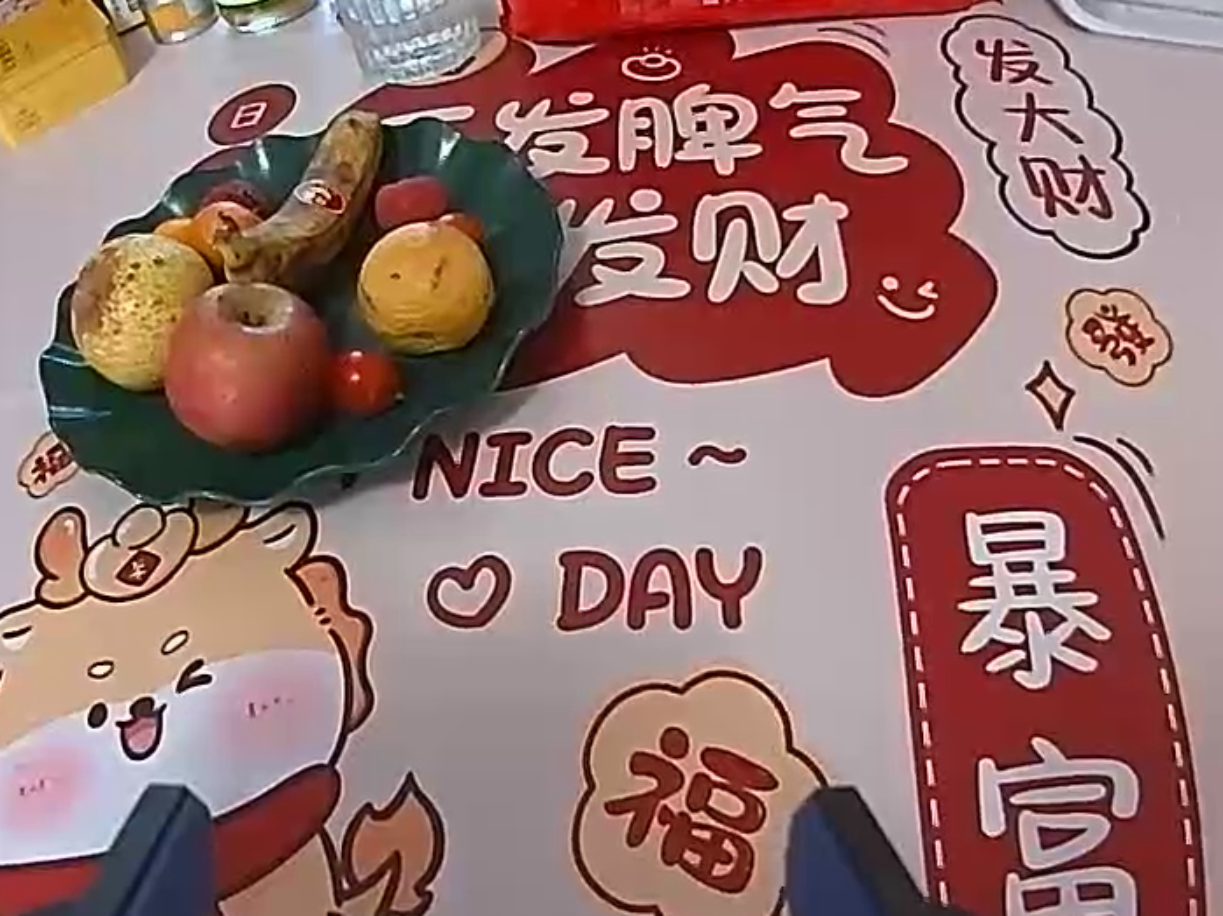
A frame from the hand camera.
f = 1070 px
Sorting by position in the frame with the highest in the image listed first, which of the spotted banana or the red apple comes first?
Answer:
the spotted banana
If this photo were flipped top-to-bottom, would the yellow-orange fruit @ (x=423, y=286) be to the right or left of the spotted pear?
Answer:
right
If this photo were flipped top to bottom, would the spotted pear appear to the left or right of the yellow-orange fruit @ (x=423, y=286)?
Answer:
left
Reading the image from its top edge downward, does the red apple come after the spotted banana?
Answer:
yes
